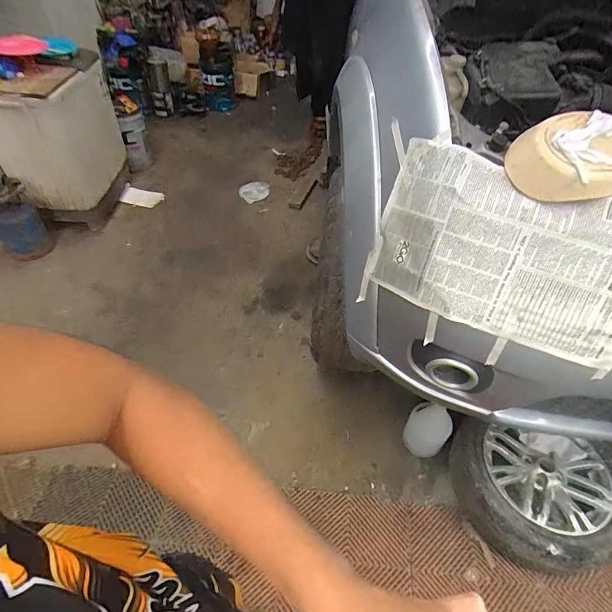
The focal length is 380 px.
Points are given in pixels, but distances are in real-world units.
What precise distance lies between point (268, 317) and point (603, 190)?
142.8 centimetres

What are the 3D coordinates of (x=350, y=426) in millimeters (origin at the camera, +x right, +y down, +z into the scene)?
(177, 473, 1485)

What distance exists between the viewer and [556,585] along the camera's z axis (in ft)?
3.672

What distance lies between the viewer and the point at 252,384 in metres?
1.602

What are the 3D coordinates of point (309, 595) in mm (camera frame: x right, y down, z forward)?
(3, 189, 248)

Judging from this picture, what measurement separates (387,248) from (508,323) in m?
0.285

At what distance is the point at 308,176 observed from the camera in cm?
257.5

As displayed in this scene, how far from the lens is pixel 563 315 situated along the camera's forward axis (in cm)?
69.2

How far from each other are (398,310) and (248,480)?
0.642 m

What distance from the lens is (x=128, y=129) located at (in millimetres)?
2097

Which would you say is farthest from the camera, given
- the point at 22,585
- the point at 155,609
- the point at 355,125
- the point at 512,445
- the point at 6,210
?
the point at 6,210

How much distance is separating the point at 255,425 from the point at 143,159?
5.666 ft

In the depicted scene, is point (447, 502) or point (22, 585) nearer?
point (22, 585)

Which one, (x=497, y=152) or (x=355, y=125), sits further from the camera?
(x=355, y=125)

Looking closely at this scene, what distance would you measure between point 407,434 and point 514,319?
76.1cm

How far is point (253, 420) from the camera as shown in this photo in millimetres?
1506

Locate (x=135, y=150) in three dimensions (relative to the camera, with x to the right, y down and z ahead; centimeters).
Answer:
(-95.5, -87.4, 222.9)

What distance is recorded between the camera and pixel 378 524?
4.096ft

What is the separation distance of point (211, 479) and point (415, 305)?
2.010 feet

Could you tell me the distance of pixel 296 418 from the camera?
1509 mm

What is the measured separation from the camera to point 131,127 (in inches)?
83.09

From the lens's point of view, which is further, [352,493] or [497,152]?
[352,493]

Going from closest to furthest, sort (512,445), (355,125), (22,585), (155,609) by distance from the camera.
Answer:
1. (22,585)
2. (155,609)
3. (355,125)
4. (512,445)
